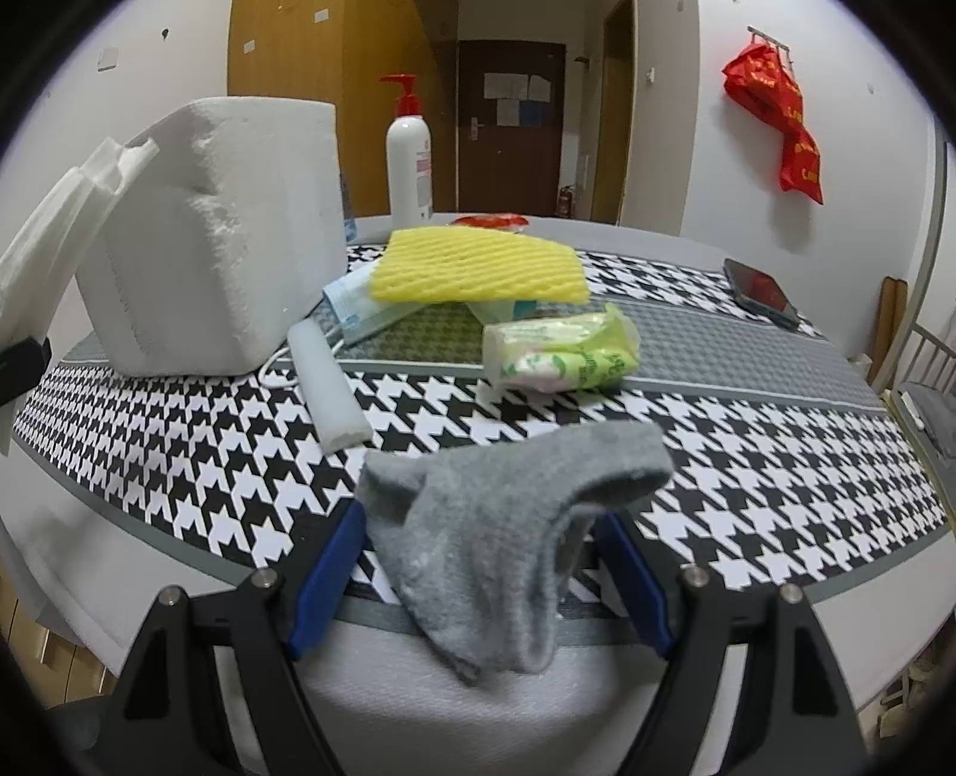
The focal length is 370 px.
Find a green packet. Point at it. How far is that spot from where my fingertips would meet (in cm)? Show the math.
Where the fingertips would meet: at (482, 507), depth ≈ 12.9 cm
Green packet: at (592, 348), depth ≈ 15.6 cm
Ahead = object depth − fingertip depth = 15.6 − 12.9 = 2.7 cm
Right of the fingertips ≈ 4.9 cm
Down from the fingertips ≈ -6.2 cm
Total distance = √(ahead² + right² + down²) = √(2.7² + 4.9² + (-6.2)²) = 8.4 cm
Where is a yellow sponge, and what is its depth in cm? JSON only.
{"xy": [429, 265], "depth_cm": 18.0}
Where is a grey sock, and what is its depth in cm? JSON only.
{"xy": [476, 535], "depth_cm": 7.5}
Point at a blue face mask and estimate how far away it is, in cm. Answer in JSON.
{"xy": [363, 316], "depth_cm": 20.1}
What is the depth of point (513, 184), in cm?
323.8
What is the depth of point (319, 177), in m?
0.22
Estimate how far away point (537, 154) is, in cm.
299.2
